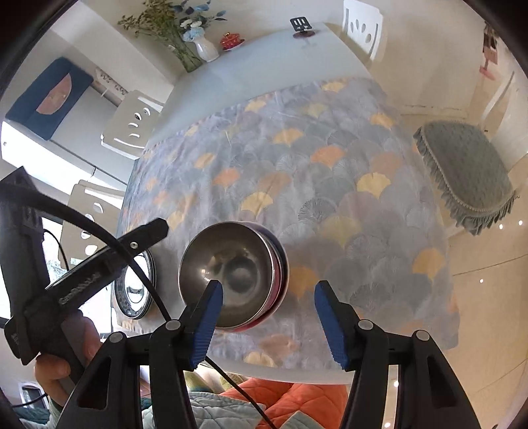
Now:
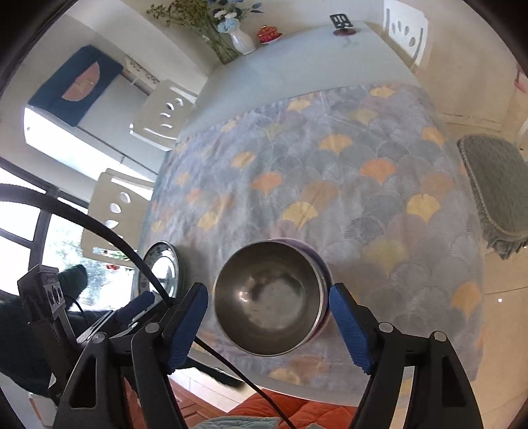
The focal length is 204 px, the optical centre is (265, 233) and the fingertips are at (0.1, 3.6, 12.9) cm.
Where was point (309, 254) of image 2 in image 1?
[263, 233]
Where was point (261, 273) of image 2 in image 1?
[221, 253]
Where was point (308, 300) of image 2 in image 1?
[266, 276]
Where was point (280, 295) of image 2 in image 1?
[239, 273]
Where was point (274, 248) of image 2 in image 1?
[231, 229]
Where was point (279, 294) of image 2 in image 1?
[239, 271]
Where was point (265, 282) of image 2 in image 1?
[225, 262]
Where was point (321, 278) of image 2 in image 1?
[274, 253]
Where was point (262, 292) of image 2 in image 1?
[223, 271]
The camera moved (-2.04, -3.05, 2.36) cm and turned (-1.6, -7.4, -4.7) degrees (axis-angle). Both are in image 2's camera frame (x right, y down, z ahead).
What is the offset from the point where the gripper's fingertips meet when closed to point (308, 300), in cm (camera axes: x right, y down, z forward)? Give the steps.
Same point in image 1: (266, 276)
Lens distortion: too large to triangulate
Depth ≈ 21.8 cm
Right of the camera ≈ 4.9 cm
Down from the camera ≈ 7.6 cm
Offset = (right, down, depth) − fingertips = (4.9, 7.6, 21.8) − (0.1, 3.6, 12.9) = (4.8, 4.0, 8.9) cm
Would the fingertips close on that exact spot? no
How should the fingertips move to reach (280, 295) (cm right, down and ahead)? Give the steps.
Same point in image 1: (239, 273)
Lens distortion: small
Corrected for the turn = (239, 273) rotated by (1.6, 7.4, 4.7) degrees = (263, 266)
Disparity in y = 266 − 295 = -29 px
Pixels from centre = 266 − 233 = 33 px
Depth = (focal length × move down − pixels from centre × move ahead) / disparity = (204 × (-3.05) − 33 × 2.36) / (-29) = (-622.2 − 77.88) / (-29) = -700.08 / (-29) = 24.1 cm
Right of the camera ≈ 1.8 cm
Down from the camera ≈ 7.6 cm
Offset = (right, down, depth) − fingertips = (1.8, 7.6, 24.1) − (0.1, 3.6, 12.9) = (1.7, 4.0, 11.2) cm
Would the fingertips close on that exact spot? no
